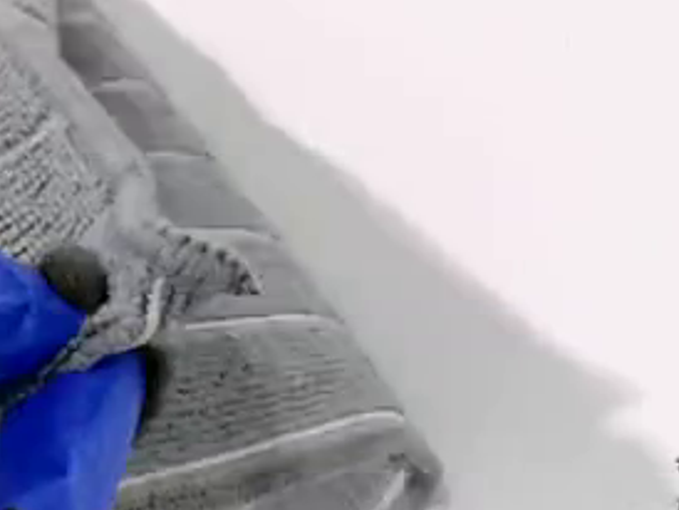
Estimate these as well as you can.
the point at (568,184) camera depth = 23.4 cm
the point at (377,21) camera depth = 24.9 cm
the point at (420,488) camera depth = 24.7 cm
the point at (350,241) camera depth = 25.5 cm
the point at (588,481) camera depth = 23.6 cm
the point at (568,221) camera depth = 23.4 cm
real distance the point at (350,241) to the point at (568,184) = 5.0 cm
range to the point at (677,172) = 22.5 cm
